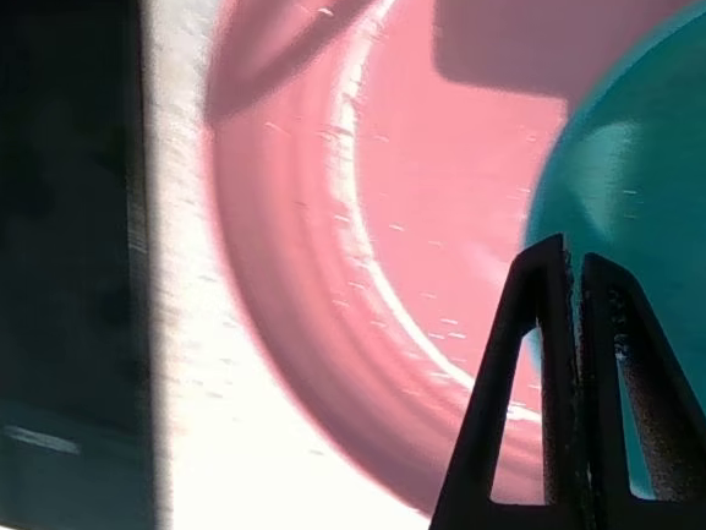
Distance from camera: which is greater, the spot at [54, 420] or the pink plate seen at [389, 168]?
spot at [54, 420]
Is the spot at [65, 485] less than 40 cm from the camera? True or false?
true
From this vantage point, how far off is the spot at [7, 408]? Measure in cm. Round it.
28
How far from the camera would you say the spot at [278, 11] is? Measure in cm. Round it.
18
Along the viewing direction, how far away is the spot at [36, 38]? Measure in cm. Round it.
22
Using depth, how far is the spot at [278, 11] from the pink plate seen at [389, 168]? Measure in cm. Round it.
4
